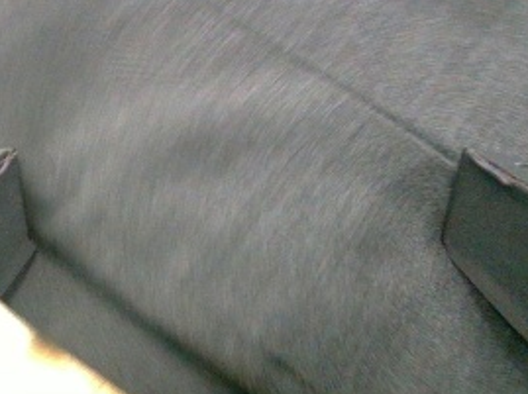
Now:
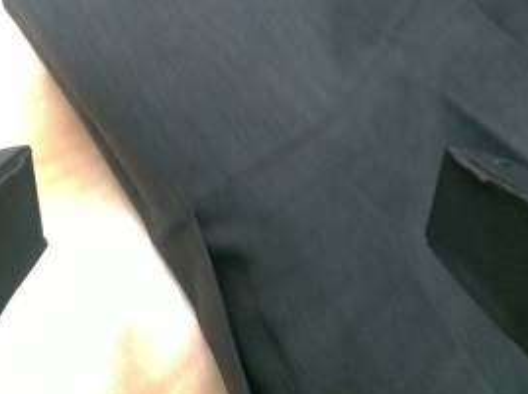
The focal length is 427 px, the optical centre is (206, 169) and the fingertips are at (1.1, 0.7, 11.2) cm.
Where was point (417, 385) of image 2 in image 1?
[276, 373]
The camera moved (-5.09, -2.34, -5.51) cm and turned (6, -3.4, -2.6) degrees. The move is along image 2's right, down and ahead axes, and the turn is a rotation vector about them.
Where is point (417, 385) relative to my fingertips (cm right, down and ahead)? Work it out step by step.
In image 1: (276, 373)
Lens distortion: small
Corrected for the turn = (276, 373) rotated by (-6, 3.4, 2.6) degrees = (296, 438)
Disparity in x = 296 - 417 = -121 px
Pixels from centre = 296 - 206 = 90 px
Depth = (focal length × move right - pixels from centre × move ahead) / disparity = (427 × (-5.09) - 90 × (-5.51)) / (-121) = (-2173.43 - (-495.9)) / (-121) = -1677.53 / (-121) = 13.9 cm
Right of the camera = (x - centre x) × depth / focal length = (417 - 206) × 13.9 / 427 = 6.9 cm
Down from the camera = (y - centre y) × depth / focal length = (385 - 169) × 13.9 / 427 = 7.0 cm
From the fingertips = (right, down, depth) - fingertips = (6.9, 7.0, 13.9) - (1.1, 0.7, 11.2) = (5.8, 6.3, 2.7) cm
Between the fingers? no
